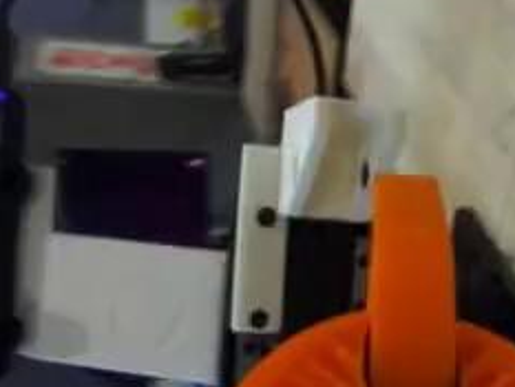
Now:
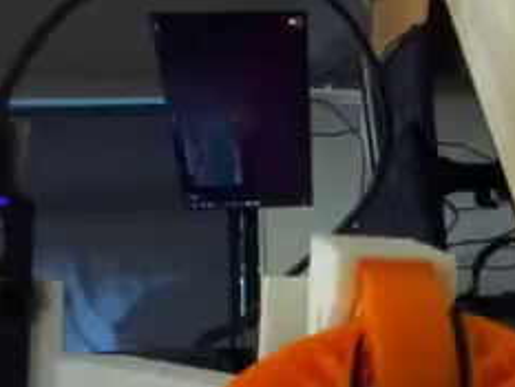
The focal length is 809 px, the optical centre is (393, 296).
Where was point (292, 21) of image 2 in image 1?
[194, 162]
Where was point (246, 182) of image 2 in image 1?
hidden
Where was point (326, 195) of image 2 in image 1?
hidden
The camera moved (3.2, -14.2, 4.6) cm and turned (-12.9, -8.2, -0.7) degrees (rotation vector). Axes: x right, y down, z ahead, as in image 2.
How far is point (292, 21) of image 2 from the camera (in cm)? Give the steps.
Same point in image 1: (194, 162)
Lens distortion: small
With the camera's turn undone = (194, 162) rotated by (12.9, 8.2, 0.7) degrees = (308, -32)
Shift in y = -32 - 21 = -53 px
Pixels from centre = -32 - 296 = -328 px
Depth = (focal length · move down - pixels from centre · move ahead) / shift = (809 · (-14.2) - (-328) · 4.6) / (-53) = (-11487.8 - (-1508.8)) / (-53) = -9979 / (-53) = 188.3 cm
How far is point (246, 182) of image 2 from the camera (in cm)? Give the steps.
Same point in image 1: hidden, so can't triangulate
Depth ≈ 222.9 cm
